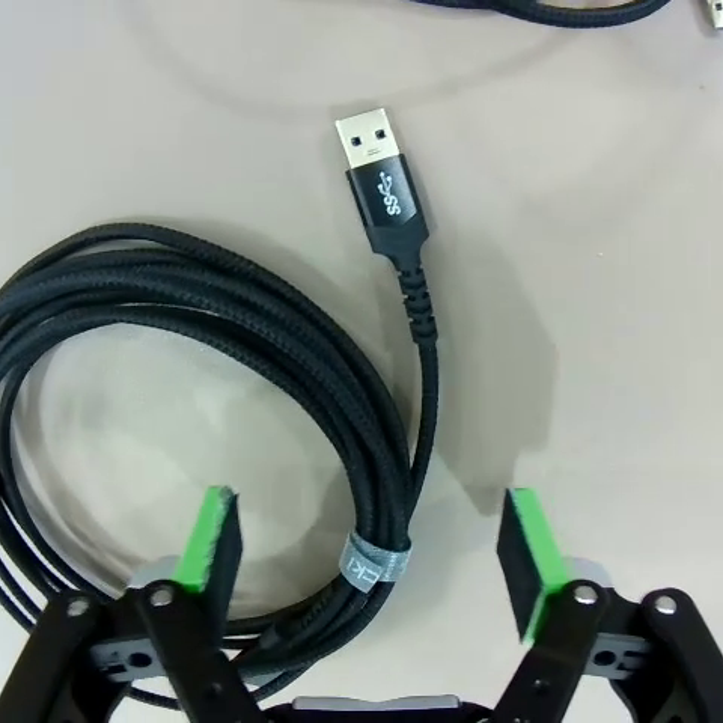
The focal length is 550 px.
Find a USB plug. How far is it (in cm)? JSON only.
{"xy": [372, 151], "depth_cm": 12.2}
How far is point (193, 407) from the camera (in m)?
0.150
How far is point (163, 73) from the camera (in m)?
0.119
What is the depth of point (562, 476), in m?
0.152
